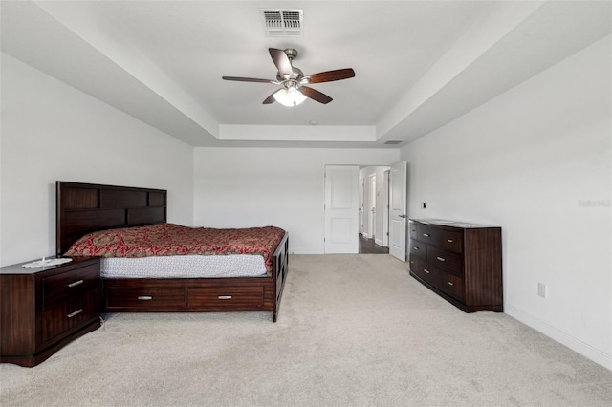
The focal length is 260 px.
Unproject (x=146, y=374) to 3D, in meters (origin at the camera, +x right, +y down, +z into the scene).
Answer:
(-1.09, 1.17, 1.76)

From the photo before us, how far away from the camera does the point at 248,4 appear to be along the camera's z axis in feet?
6.01

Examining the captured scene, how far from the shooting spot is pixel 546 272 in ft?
7.52

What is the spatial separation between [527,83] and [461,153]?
1.14 metres

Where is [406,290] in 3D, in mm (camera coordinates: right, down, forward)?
(1321, 1146, 3363)

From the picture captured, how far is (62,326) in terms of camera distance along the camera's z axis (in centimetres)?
205

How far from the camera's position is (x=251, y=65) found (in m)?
2.65

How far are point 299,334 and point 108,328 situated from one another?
5.86 feet

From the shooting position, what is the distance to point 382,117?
14.2 feet

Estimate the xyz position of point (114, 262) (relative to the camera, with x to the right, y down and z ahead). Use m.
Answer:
(-1.90, 0.58, 2.54)

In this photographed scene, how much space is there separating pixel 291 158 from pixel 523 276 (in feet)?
13.9

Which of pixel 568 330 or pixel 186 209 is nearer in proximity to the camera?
pixel 568 330

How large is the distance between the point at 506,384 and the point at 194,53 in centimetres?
361

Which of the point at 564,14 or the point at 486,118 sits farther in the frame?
the point at 486,118

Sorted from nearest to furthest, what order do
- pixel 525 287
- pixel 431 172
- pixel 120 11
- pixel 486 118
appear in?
pixel 120 11, pixel 525 287, pixel 486 118, pixel 431 172

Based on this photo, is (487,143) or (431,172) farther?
(431,172)

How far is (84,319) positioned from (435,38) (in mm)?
3904

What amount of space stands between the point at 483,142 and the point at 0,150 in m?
4.65

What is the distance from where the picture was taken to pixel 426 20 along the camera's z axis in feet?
6.46

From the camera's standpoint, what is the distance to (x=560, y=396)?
1559 mm

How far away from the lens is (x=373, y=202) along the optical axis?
803 centimetres

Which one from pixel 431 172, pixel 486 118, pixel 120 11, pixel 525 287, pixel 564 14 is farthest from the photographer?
pixel 431 172

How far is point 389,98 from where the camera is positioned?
3.56m
